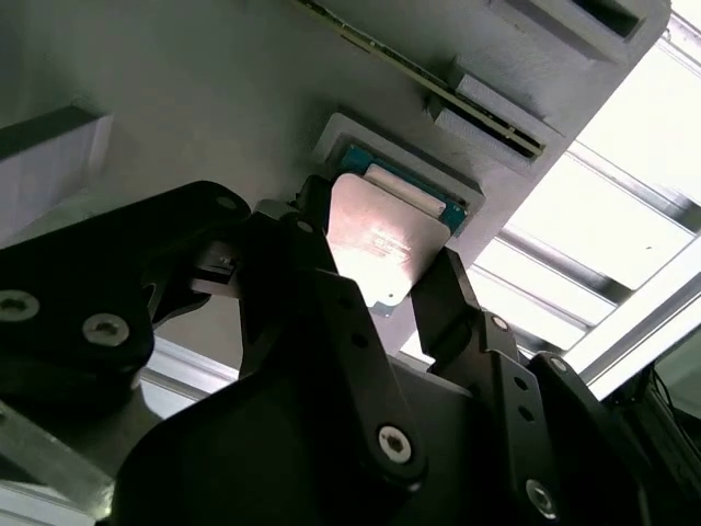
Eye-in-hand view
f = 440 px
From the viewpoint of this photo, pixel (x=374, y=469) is 5.7cm away.
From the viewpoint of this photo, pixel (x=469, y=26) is 12.9cm away.
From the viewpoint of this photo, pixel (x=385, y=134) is 14.8cm away.
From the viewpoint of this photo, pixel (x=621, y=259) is 17.4cm away.
